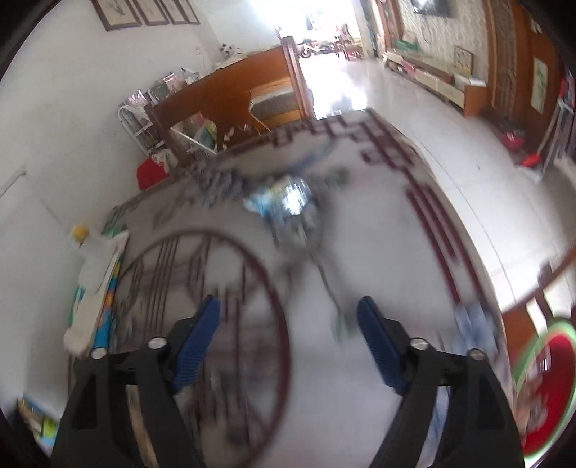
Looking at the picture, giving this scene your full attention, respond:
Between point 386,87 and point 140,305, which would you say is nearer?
point 140,305

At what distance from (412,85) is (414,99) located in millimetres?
516

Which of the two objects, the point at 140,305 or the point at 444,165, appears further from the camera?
the point at 444,165

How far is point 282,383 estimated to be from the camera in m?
0.19

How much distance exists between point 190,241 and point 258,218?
13.0 cm

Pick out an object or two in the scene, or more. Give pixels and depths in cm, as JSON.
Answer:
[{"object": "table", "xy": [360, 252], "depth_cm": 24.6}]

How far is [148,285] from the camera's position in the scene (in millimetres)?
333

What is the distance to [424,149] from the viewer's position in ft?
4.25

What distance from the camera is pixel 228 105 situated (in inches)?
18.01

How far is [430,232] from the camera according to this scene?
8.93 inches

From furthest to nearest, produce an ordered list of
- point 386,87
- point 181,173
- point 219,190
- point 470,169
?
point 386,87
point 470,169
point 181,173
point 219,190

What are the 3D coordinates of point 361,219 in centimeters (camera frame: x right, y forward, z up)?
(9.3, 26.9, 3.0)

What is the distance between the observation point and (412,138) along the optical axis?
1.40m

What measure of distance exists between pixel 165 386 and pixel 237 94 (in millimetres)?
563

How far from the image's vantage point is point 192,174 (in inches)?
19.39

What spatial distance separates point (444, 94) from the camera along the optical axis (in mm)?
1511

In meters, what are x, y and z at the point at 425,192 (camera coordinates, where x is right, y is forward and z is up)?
(0.188, 0.257, 0.069)

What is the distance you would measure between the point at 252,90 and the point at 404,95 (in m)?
2.37
